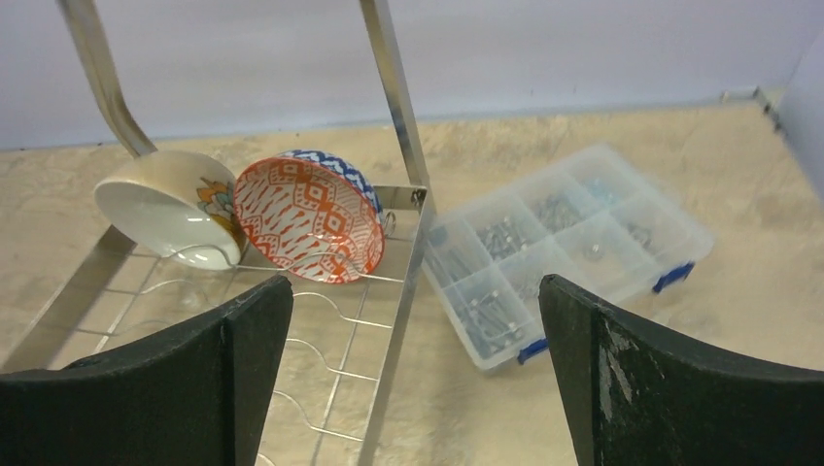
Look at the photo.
### How much approach distance remains between the fingertips and the red-and-white patterned bowl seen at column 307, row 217? (in centimeters) Leave out the unit.
15.8

### Which side of the fingers is the red-and-white patterned bowl on, and how far over? (in centimeters)
9.4 to the left

